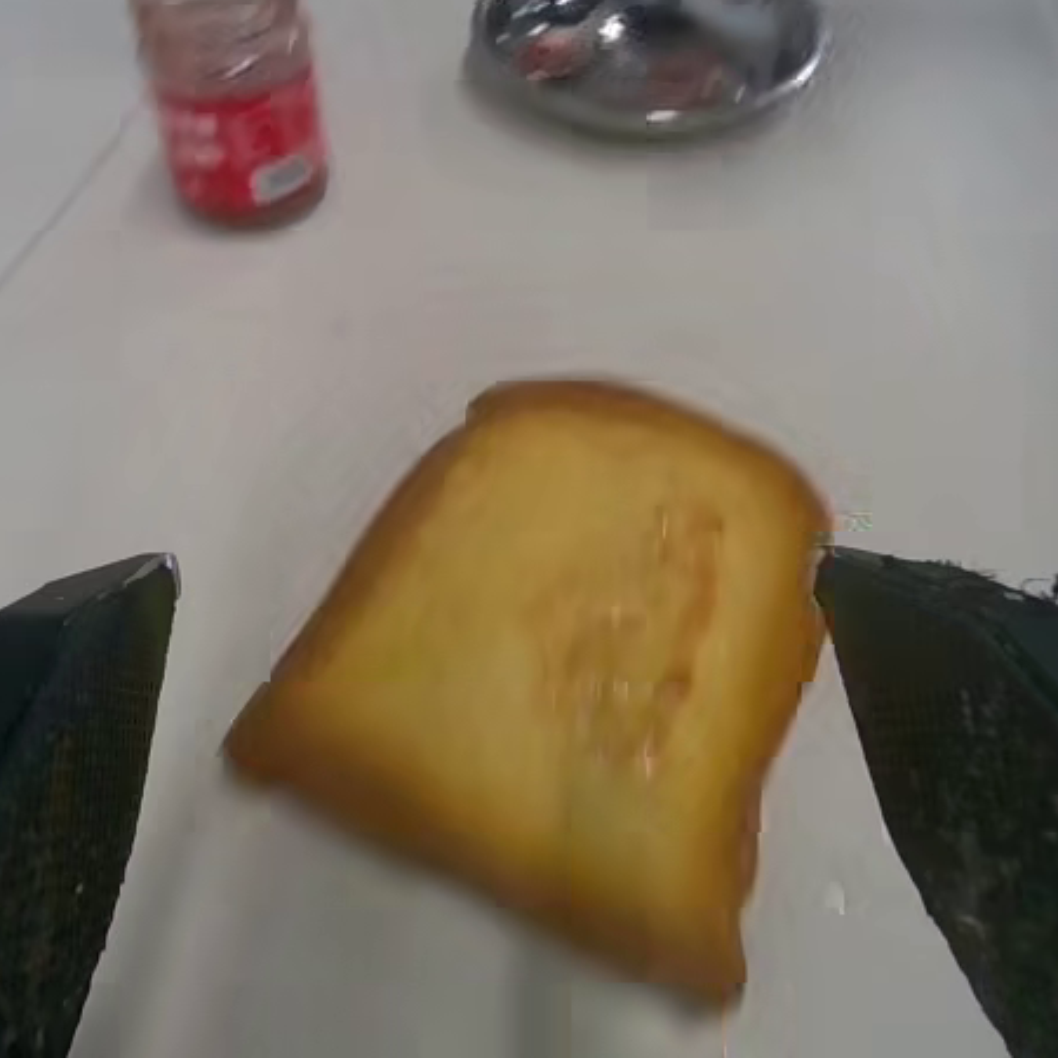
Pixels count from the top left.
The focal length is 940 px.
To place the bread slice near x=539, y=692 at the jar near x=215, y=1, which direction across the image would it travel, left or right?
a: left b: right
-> a: left
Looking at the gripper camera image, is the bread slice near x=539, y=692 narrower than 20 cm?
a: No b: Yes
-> b: Yes
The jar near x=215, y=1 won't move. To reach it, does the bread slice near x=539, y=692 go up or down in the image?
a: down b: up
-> b: up
